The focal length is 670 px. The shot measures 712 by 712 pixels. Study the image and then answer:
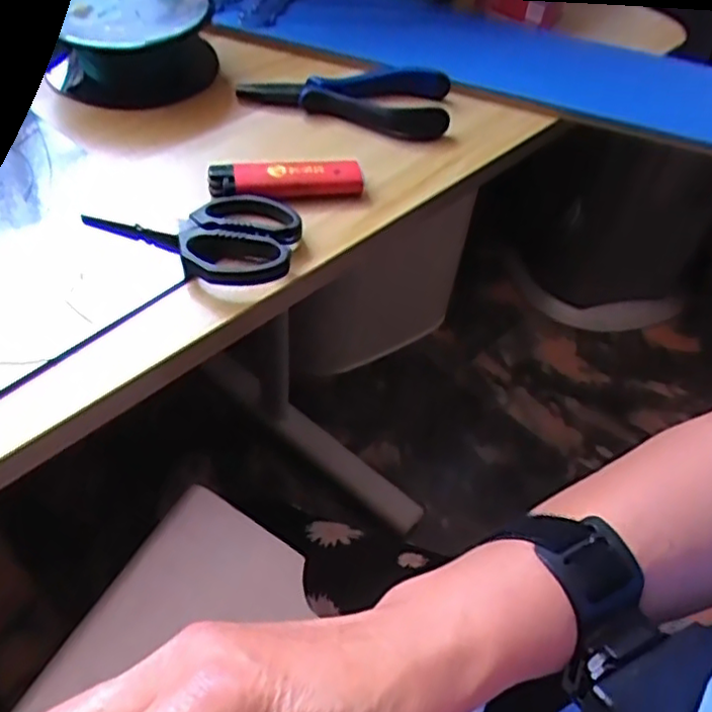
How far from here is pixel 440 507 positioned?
3.931ft

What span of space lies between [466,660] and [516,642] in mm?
21

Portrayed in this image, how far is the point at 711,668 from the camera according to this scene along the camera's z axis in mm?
260

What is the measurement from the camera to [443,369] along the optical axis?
142.4 centimetres

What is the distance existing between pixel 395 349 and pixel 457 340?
5.20 inches

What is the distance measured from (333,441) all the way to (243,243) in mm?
926

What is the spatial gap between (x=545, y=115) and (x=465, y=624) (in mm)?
314

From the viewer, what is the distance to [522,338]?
1.462 metres

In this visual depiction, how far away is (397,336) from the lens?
4.567 ft

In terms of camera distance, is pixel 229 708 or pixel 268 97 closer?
pixel 229 708

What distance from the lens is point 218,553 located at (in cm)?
37.8

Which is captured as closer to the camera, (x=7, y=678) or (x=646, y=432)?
(x=7, y=678)

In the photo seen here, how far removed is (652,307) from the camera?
1.527m

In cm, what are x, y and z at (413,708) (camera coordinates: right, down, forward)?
(1.8, 11.2, 21.3)

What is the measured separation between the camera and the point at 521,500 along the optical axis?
3.854 ft

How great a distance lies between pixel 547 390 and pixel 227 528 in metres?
1.102

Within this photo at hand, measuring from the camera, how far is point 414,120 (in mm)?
391

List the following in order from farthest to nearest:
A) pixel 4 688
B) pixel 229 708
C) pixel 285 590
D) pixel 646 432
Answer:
pixel 646 432
pixel 4 688
pixel 285 590
pixel 229 708

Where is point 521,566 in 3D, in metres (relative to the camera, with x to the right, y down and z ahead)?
(0.065, 0.084, 0.266)

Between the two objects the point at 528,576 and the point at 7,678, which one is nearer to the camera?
the point at 528,576

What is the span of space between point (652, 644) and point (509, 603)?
0.225 ft

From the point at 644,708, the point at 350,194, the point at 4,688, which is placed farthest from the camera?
the point at 4,688

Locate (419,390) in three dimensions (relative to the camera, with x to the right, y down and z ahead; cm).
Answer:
(12.9, 7.1, 136.6)
